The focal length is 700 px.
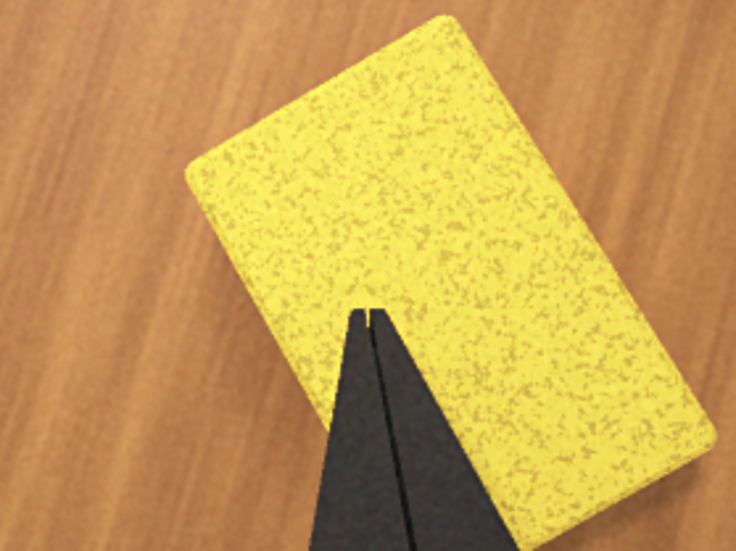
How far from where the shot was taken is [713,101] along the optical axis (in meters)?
0.179

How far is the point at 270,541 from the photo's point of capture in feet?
0.586

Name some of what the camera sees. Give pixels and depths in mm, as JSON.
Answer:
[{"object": "sponge", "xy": [457, 278], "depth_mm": 148}]

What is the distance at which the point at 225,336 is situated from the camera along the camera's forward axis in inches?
7.03

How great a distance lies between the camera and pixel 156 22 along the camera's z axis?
17.8 cm

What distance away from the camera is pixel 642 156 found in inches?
7.05

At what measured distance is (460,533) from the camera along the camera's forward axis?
8.0cm

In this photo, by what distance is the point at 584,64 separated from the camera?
0.587ft

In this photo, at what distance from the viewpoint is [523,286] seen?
0.148 meters
